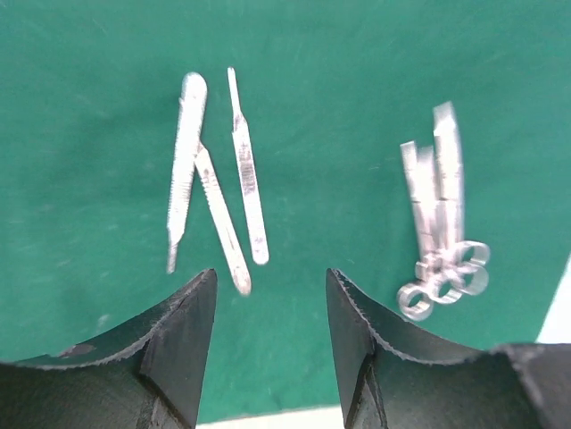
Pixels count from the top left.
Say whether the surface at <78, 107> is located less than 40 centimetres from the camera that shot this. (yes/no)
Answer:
Yes
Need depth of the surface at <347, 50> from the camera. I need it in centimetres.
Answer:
19.8
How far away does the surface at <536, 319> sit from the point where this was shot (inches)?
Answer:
12.5
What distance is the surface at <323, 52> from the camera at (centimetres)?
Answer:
19.6
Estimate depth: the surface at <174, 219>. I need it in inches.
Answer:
8.6
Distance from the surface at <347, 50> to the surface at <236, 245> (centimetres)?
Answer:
13.7
